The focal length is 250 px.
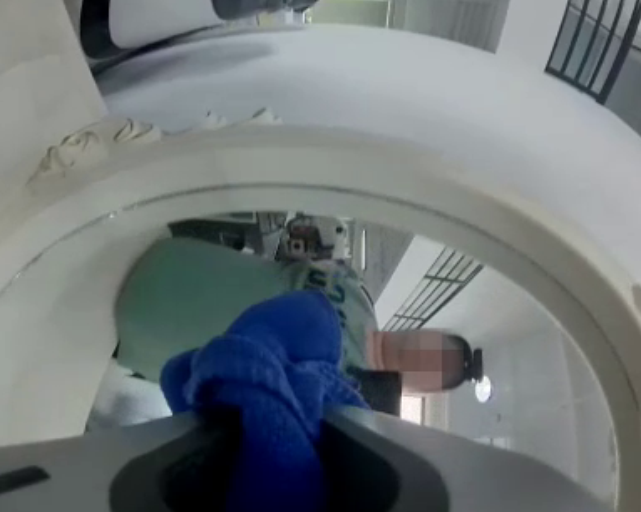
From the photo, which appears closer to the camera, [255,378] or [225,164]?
[255,378]

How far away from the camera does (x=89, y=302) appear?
0.388 metres

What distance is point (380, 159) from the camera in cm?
18.5

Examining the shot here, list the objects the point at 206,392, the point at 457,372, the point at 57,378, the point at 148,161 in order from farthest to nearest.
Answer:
the point at 457,372 → the point at 57,378 → the point at 148,161 → the point at 206,392

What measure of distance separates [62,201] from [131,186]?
6.9cm

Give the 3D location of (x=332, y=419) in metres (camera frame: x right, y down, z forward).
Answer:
(0.006, 0.060, 0.084)

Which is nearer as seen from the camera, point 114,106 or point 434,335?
point 114,106

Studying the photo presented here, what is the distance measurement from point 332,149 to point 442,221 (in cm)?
10.4

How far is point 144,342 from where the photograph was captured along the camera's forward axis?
500mm

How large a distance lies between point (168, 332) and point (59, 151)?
45.4 cm

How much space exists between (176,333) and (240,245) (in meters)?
0.397

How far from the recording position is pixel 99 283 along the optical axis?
418 millimetres

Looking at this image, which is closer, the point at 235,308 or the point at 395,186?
the point at 395,186

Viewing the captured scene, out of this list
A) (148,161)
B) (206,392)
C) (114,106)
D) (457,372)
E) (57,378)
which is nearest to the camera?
(206,392)

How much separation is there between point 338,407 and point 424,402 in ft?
19.447

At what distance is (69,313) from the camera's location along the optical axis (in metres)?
0.329

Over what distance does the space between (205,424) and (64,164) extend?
12.06 inches

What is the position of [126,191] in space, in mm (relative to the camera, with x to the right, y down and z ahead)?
(-164, -59, 177)

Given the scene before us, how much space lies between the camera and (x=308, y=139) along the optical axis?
190 millimetres

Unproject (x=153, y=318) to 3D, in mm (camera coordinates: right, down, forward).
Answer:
(-396, 147, 510)

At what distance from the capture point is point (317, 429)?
0.083 m

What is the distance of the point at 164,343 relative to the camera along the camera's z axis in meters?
0.508

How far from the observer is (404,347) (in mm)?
655
